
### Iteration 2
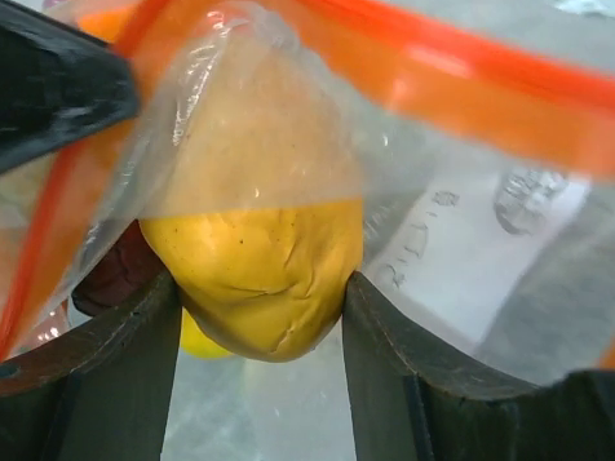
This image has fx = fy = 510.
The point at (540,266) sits 218 millimeters from the camera.

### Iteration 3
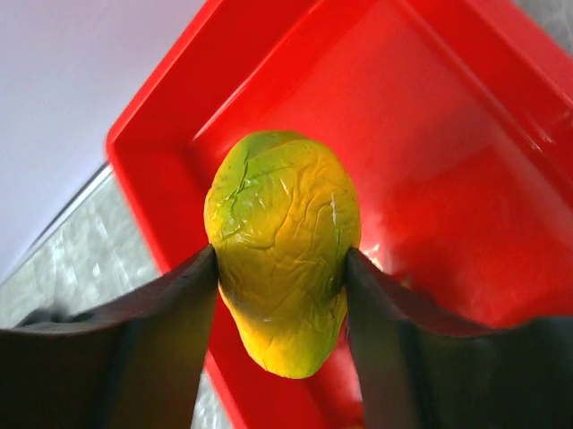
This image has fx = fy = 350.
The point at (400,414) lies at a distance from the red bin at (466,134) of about 223 millimeters.
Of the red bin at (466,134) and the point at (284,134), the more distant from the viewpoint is the red bin at (466,134).
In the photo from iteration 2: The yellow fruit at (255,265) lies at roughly 120 millimeters from the camera.
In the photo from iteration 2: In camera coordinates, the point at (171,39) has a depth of 112 millimeters.
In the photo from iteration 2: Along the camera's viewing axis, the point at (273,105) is 123 millimeters out.
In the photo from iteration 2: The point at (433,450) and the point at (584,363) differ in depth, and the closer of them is the point at (433,450).
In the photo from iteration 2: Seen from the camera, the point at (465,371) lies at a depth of 78 millimeters.
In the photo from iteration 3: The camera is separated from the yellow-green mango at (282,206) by 125 millimeters.
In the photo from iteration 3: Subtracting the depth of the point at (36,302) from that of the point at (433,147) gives -284 millimeters.
